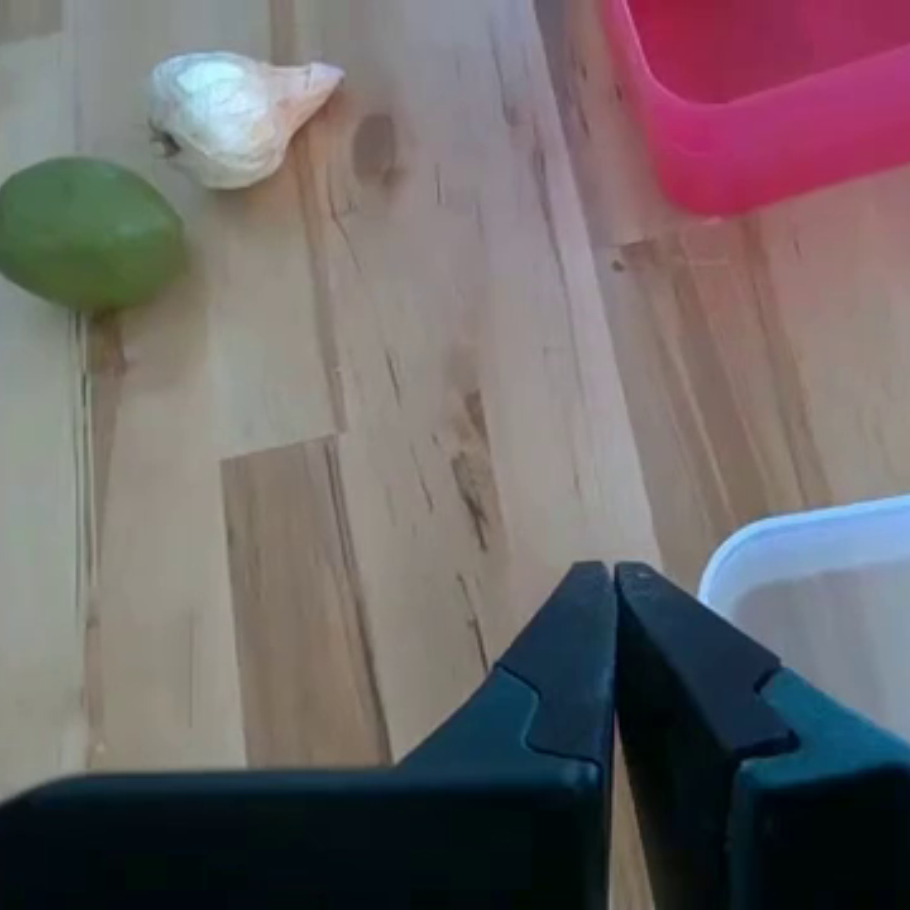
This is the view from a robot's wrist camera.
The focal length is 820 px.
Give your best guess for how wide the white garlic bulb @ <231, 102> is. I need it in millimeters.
about 49 millimeters
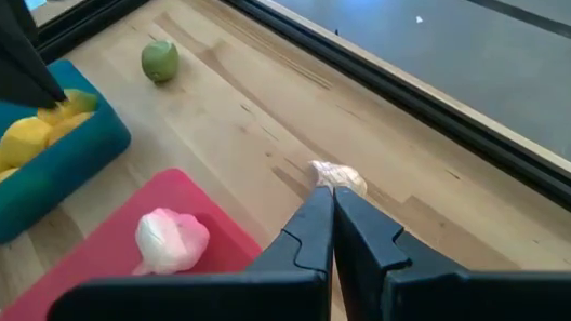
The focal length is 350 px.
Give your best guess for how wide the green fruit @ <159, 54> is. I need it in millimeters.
about 42 millimeters
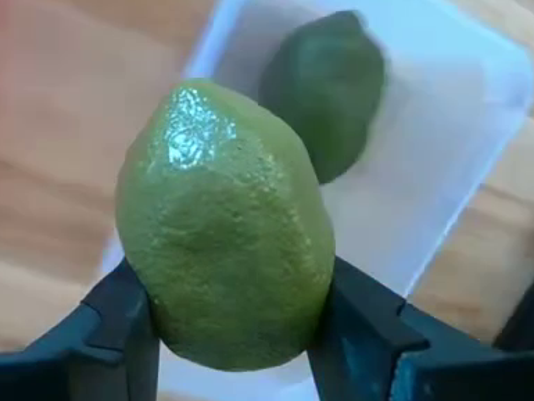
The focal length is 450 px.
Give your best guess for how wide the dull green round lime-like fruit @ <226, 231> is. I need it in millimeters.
about 38 millimeters
